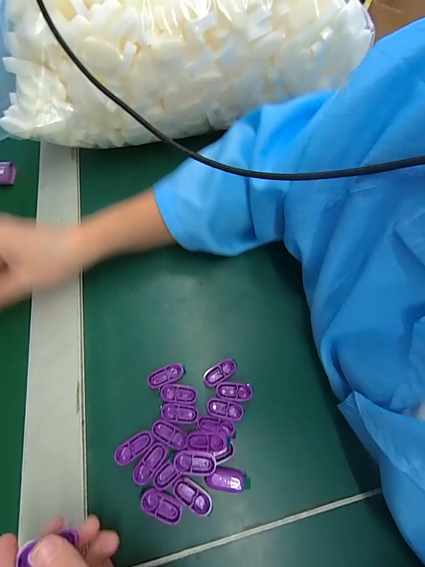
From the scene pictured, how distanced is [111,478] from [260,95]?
17.23 inches

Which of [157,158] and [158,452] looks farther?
[157,158]

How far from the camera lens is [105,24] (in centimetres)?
26.2

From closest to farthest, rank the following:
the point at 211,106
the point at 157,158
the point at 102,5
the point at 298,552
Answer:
the point at 298,552
the point at 102,5
the point at 211,106
the point at 157,158

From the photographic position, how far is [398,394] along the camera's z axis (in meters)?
0.20

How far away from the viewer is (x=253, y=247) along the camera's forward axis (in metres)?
0.34

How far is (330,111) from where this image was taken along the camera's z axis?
0.22 meters

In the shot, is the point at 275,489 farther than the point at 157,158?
No

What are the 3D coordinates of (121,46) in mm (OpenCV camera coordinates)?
(-89, -233, 271)

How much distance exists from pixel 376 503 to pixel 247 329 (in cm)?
18.5

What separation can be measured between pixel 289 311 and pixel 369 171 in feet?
0.52

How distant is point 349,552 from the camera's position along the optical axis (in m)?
0.22

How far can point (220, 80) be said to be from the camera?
0.31m

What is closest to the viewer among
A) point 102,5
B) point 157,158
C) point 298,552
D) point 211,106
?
point 298,552

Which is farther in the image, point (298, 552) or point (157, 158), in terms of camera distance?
point (157, 158)

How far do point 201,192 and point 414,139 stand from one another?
0.571 feet

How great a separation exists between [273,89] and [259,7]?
78 millimetres

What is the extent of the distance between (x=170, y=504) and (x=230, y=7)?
1.466 feet

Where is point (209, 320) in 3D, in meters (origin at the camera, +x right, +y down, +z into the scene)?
(-0.003, 0.041, 0.306)

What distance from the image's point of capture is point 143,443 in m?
0.24

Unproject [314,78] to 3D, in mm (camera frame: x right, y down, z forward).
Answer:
(119, -239, 322)

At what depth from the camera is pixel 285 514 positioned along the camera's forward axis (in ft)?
0.76

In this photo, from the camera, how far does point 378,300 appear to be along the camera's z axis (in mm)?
211
